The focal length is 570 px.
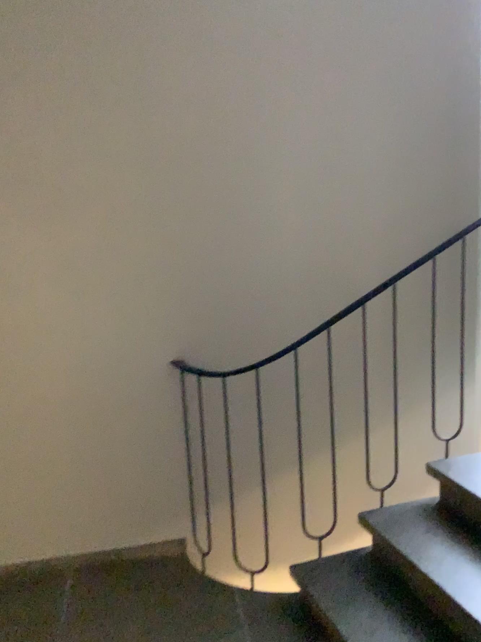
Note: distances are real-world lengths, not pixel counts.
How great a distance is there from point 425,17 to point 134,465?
2322 mm

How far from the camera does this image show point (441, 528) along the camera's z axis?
7.16 feet

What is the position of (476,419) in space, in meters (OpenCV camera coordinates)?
(1.03, 0.43, 2.48)

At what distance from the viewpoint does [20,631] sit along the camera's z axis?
2.12 metres

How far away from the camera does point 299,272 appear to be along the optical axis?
100 inches

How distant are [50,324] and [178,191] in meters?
0.76

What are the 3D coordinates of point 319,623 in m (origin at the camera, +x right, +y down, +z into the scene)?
(0.27, 1.04, 1.96)

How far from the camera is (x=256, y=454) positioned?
8.63ft

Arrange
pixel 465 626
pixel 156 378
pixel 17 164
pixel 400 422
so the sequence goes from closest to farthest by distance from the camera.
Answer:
pixel 465 626
pixel 17 164
pixel 156 378
pixel 400 422

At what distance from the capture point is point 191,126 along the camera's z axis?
7.73ft

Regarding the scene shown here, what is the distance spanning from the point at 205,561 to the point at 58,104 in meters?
2.06

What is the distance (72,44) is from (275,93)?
825 mm

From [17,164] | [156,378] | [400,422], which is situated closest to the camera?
[17,164]

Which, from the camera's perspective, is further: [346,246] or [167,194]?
[346,246]

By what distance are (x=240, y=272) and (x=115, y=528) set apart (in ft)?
4.13

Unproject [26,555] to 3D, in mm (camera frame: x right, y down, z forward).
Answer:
(-923, 1009, 2478)

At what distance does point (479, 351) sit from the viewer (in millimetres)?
2473

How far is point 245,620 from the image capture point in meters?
2.12

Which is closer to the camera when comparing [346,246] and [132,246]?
[132,246]

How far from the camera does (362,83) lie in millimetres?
2457

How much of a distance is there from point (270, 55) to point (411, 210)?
91 cm

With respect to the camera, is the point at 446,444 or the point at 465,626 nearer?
the point at 465,626

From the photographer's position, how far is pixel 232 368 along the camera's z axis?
2553mm
